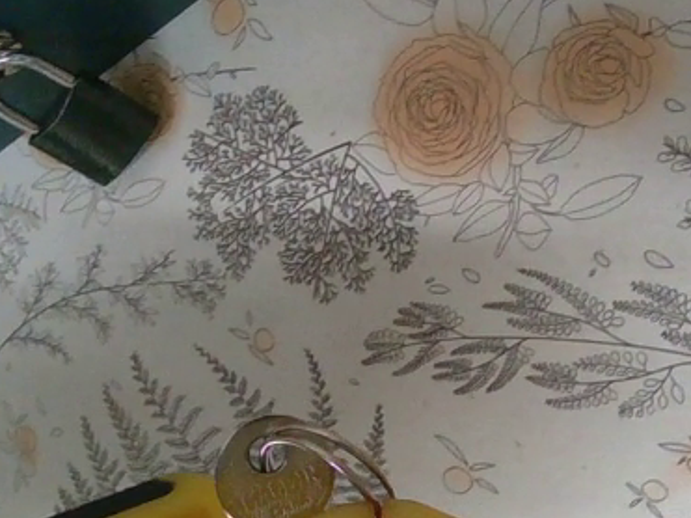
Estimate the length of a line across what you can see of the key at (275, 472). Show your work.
Physical span ≈ 1.5 cm
Edges: (223, 508), (308, 451)
Span in pixels = √((308 − 223)² + (508 − 451)²) = 102 px
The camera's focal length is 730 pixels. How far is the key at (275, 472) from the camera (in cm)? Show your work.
Distance = focal length × physical span ÷ span in pixels = 730 × 1.5 ÷ 102 = 10.7 cm
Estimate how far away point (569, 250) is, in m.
0.186
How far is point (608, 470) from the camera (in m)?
0.186
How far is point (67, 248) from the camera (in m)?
0.267
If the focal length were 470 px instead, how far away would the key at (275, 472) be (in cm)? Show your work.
Distance = focal length × physical span ÷ span in pixels = 470 × 1.5 ÷ 102 = 6.9 cm
